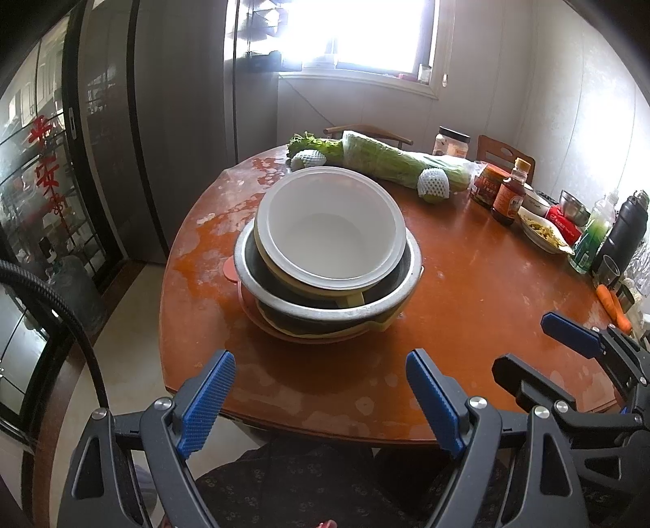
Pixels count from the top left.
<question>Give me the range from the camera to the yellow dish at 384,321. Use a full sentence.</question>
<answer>The distance between the lens and the yellow dish at 384,321 is 16.5 cm.</answer>
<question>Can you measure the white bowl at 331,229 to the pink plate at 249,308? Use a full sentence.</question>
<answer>The vector from the white bowl at 331,229 to the pink plate at 249,308 has a length of 9.3 cm.</answer>
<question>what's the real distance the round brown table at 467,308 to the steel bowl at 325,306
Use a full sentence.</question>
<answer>The segment joining the round brown table at 467,308 and the steel bowl at 325,306 has a length of 18.4 cm.</answer>
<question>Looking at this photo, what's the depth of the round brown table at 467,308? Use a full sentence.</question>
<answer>The distance between the lens and the round brown table at 467,308 is 24.8 cm.</answer>
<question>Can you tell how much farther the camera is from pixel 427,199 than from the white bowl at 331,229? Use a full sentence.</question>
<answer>The depth of pixel 427,199 minus the depth of the white bowl at 331,229 comes out to 21.2 cm.</answer>
